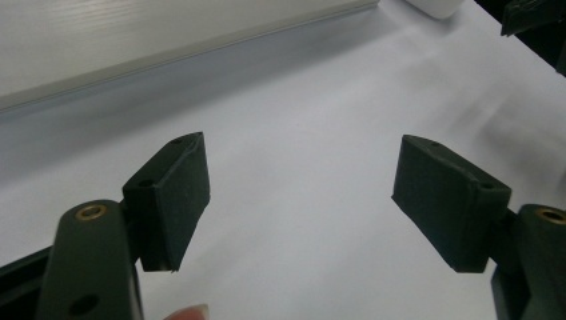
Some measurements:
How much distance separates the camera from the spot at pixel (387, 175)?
23.6 centimeters.
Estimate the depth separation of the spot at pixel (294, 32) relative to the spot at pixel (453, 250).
20.3 centimeters.
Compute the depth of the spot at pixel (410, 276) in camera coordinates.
19.9 centimeters.
